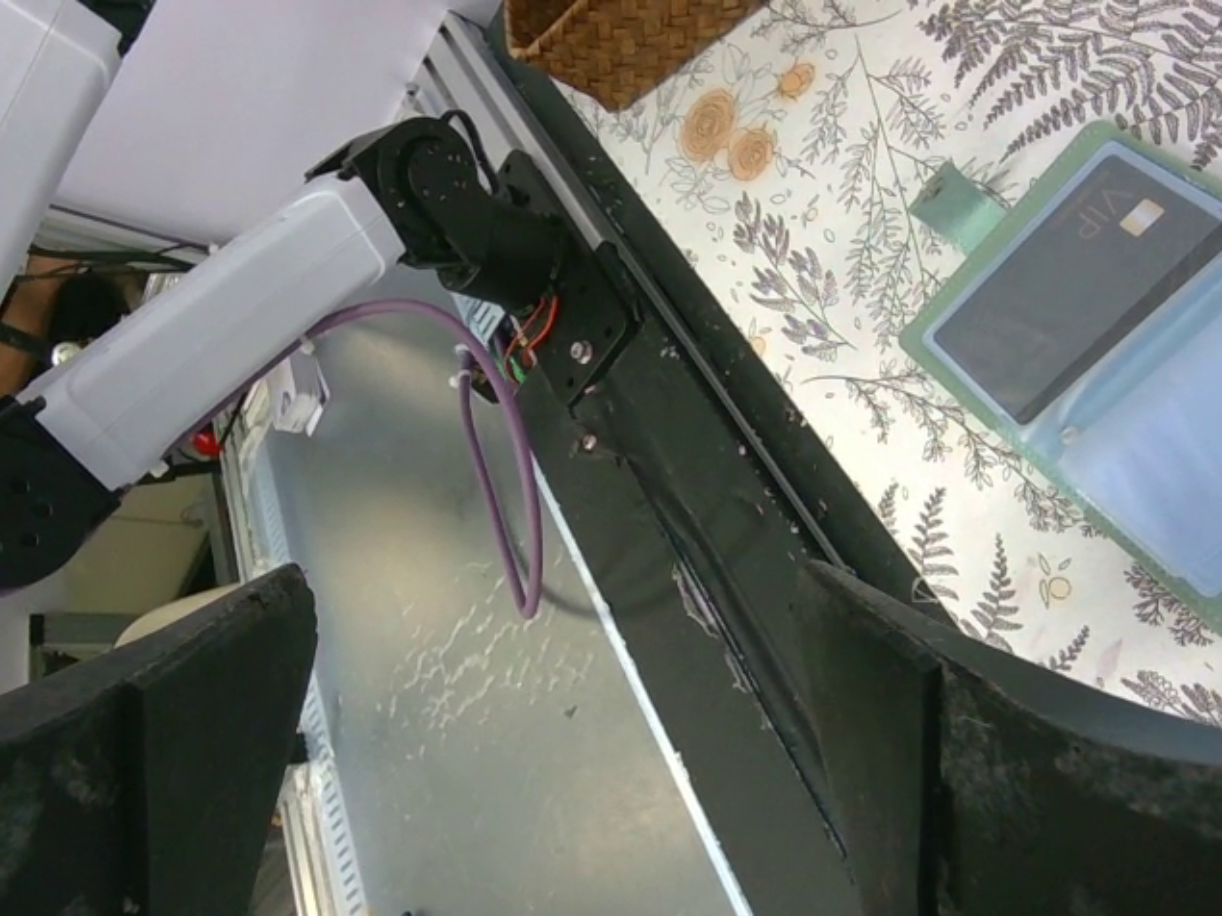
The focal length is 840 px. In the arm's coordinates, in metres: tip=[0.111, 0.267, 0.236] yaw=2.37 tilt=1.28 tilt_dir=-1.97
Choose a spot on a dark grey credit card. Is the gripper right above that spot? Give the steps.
Dark grey credit card: at (1124, 239)
Going straight down, the gripper lands at: (1062, 614)
Gap right in the picture: about 0.040 m
Gap up in the picture: about 0.124 m
Picture right, in the arm's axes = (cos(yaw), sin(yaw)) = (cos(2.37), sin(2.37)) = (-0.717, 0.697)
Picture up, in the arm's axes = (-sin(yaw), cos(yaw)) = (-0.697, -0.717)
Move = gap right * picture right + gap up * picture up = 0.040 * (-0.717, 0.697) + 0.124 * (-0.697, -0.717) = (-0.115, -0.061) m
New position = tip + move = (0.111, 0.267) + (-0.115, -0.061) = (-0.004, 0.206) m
Length of the move = sqrt((-0.115)^2 + (-0.061)^2) = 0.130 m
Lined up (within 0.02 m)? 0.130 >= 0.02, so no
